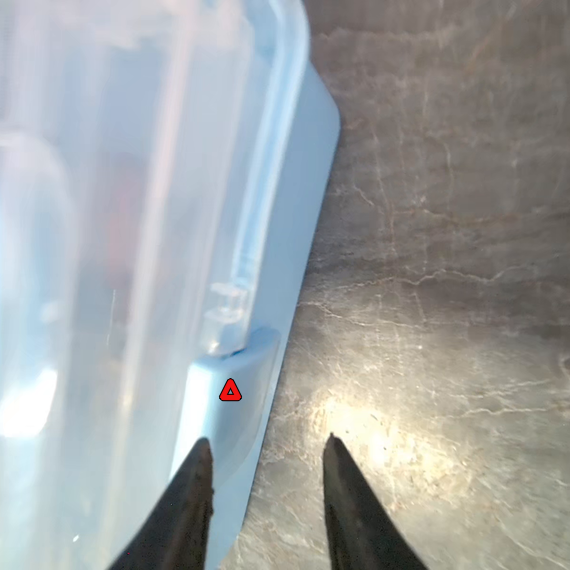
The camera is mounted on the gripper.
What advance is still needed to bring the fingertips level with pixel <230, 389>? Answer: 14 mm
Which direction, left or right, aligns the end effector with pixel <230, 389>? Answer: left
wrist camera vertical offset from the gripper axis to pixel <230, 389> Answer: up by 13 mm
